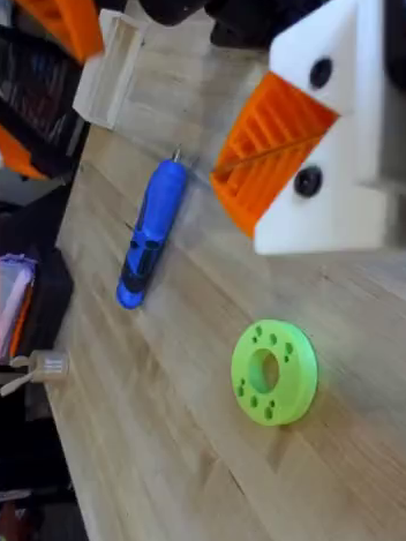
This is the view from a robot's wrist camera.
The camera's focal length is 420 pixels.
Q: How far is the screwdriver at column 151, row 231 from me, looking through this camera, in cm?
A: around 54.0cm
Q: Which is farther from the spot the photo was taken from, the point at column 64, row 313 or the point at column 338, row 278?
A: the point at column 64, row 313
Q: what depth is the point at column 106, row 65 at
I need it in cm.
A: around 75.9cm
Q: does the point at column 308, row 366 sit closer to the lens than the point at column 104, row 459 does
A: yep
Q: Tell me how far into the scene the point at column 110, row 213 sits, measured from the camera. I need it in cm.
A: around 74.3cm
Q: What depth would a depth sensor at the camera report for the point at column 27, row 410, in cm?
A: around 236.1cm
